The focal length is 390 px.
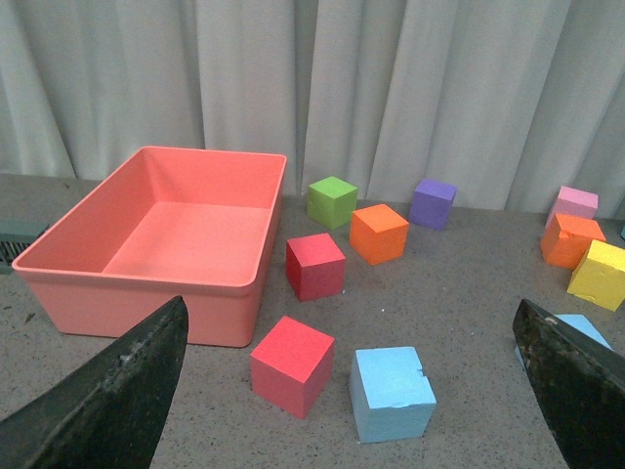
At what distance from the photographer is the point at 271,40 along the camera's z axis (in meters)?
0.61

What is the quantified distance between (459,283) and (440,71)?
13.12 inches

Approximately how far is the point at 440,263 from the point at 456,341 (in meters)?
0.16

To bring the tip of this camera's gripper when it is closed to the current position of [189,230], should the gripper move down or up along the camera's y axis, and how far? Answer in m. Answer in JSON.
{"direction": "up", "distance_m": 0.035}

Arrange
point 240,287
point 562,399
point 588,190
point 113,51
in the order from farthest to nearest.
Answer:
point 588,190 > point 113,51 > point 240,287 > point 562,399

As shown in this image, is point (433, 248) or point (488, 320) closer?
point (488, 320)

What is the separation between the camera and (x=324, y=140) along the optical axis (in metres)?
0.68

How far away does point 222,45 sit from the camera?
0.62 m

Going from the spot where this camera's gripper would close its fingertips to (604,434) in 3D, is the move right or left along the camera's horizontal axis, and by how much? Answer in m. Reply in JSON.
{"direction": "right", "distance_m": 0.045}

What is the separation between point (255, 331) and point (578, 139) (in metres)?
0.61

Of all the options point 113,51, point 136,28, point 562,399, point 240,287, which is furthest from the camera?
point 113,51

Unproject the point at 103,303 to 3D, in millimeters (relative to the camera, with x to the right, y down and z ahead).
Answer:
(-214, 65, 397)

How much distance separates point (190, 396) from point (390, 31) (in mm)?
586

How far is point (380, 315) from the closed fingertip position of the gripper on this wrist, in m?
0.41

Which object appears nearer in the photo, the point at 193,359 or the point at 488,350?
the point at 193,359

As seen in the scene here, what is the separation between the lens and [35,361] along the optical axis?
40.8cm

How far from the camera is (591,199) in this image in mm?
641

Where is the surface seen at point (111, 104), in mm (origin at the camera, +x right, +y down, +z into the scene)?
(-366, -249, 708)

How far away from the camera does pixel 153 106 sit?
2.207 feet

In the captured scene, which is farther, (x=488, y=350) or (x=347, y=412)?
(x=488, y=350)

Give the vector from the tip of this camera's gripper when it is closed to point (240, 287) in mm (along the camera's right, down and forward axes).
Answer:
(-77, 26, 266)

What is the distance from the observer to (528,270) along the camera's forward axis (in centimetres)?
58.9

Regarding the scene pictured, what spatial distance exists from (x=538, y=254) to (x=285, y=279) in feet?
1.36

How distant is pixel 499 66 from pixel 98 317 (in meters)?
0.66

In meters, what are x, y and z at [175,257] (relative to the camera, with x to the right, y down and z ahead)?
(-0.198, 0.025, 0.565)

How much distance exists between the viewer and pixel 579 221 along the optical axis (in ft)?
1.93

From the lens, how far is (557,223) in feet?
1.94
